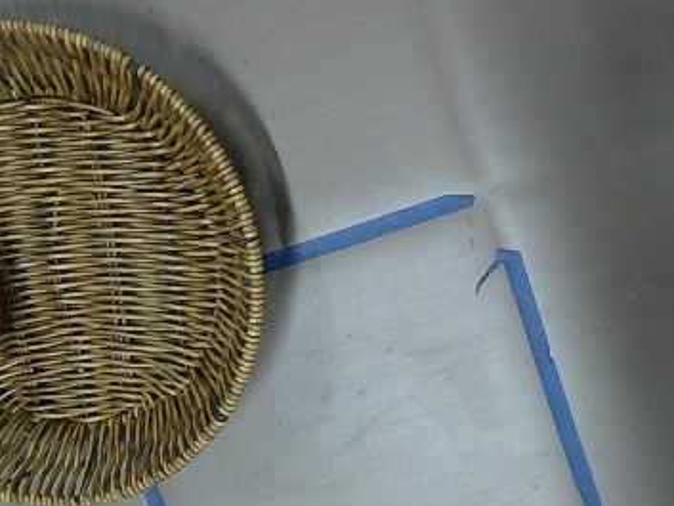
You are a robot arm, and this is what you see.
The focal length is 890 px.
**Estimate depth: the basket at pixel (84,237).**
0.49 m.

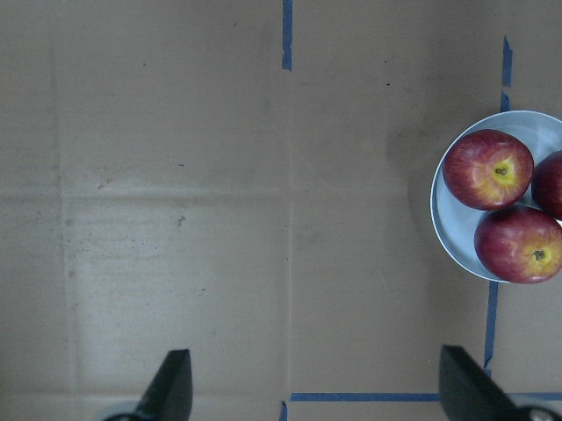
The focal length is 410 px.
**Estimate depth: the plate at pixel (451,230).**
0.44 m.

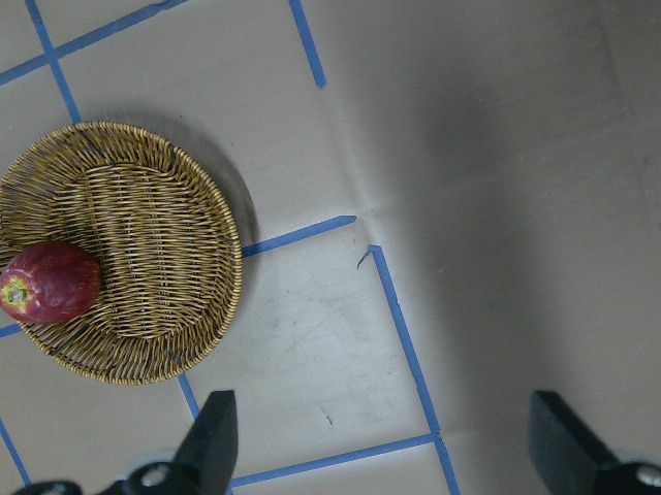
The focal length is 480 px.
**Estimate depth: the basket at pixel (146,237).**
0.47 m.

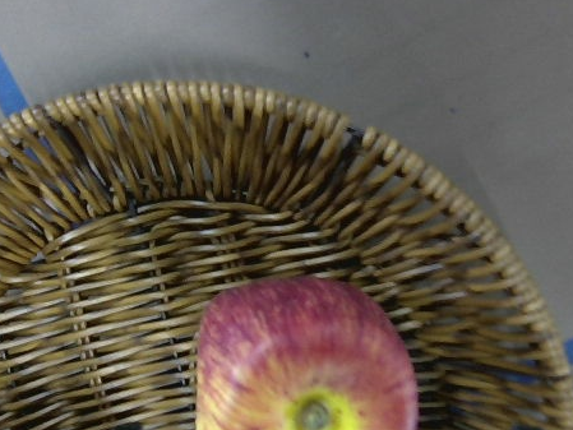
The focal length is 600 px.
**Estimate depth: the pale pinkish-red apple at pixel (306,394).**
0.15 m.

